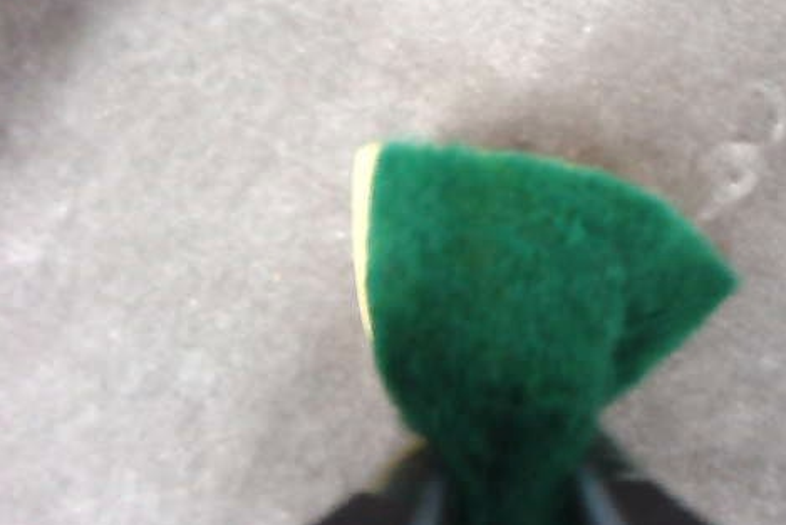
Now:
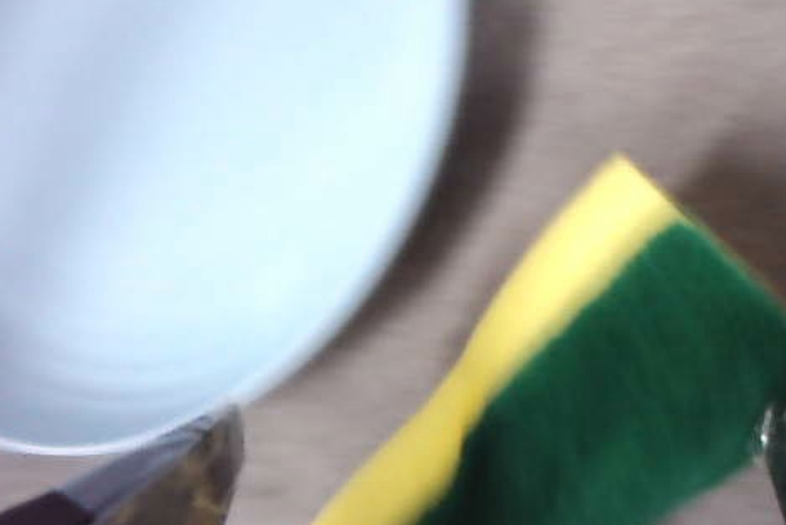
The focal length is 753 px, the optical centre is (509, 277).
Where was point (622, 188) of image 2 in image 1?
moved
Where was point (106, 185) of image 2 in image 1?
out of view
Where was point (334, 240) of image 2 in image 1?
out of view
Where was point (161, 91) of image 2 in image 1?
out of view
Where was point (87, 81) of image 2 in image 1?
out of view
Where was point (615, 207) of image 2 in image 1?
moved
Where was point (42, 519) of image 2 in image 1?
on the gripper
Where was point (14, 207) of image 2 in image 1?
out of view
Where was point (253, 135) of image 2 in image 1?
out of view
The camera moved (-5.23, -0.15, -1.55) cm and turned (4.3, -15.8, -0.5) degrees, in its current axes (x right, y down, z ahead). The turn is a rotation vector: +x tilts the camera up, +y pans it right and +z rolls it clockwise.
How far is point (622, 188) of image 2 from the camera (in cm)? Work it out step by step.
Same point in image 1: it moved, so can't triangulate
Depth by eye ≈ 14.0 cm
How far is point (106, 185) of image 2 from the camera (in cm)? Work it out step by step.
Same point in image 1: out of view, so can't triangulate
Depth by eye ≈ 20.5 cm
